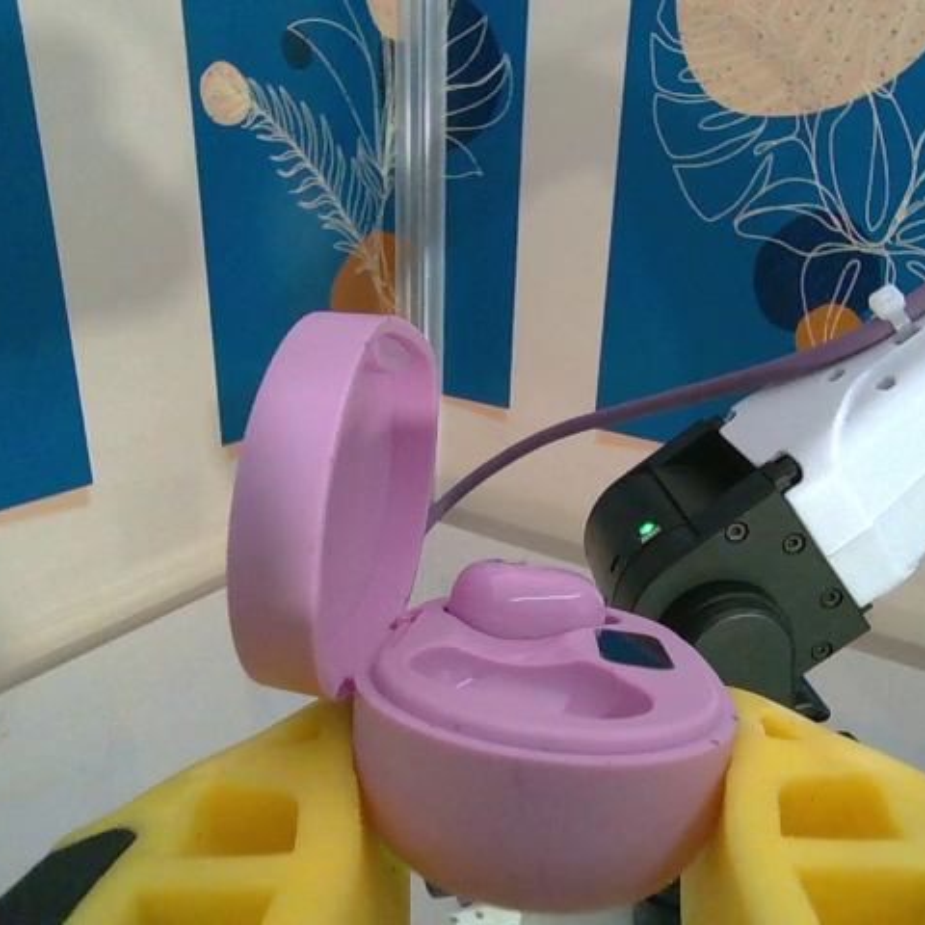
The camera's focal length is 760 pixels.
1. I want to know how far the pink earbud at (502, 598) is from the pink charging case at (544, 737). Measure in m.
approx. 0.024m
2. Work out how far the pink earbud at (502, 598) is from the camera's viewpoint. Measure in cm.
approx. 9.0cm
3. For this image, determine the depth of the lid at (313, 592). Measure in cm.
approx. 7.5cm
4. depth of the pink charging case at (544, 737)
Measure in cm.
approx. 6.7cm
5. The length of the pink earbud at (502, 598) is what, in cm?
approx. 1.9cm
